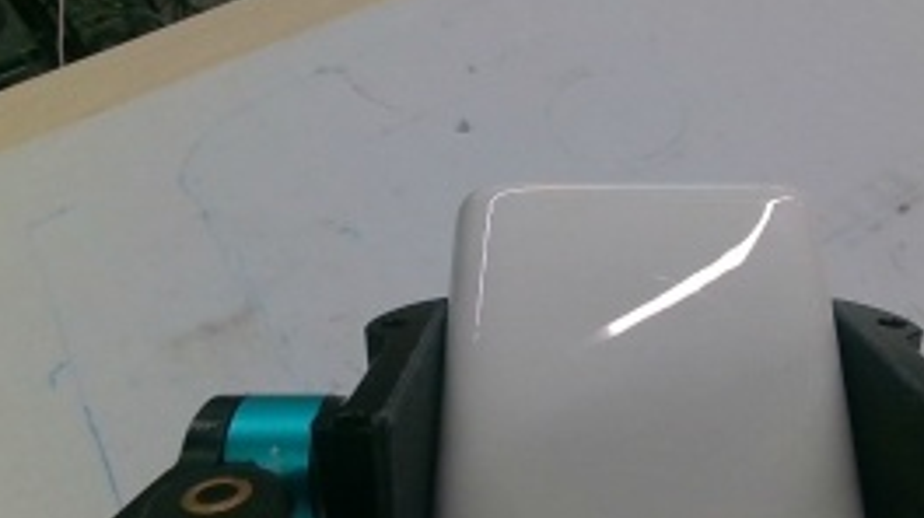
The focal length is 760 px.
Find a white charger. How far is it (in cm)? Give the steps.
Pixel: (645, 456)
Opposite edges: (442, 465), (852, 465)
Size in pixels = 852 − 442 = 410 px
Real size ≈ 4.2 cm
Depth = focal length × real size ÷ size in pixels = 760 × 4.2 ÷ 410 = 7.8 cm
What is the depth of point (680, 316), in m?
0.083
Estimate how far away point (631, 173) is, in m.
0.254
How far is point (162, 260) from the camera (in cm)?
24.5
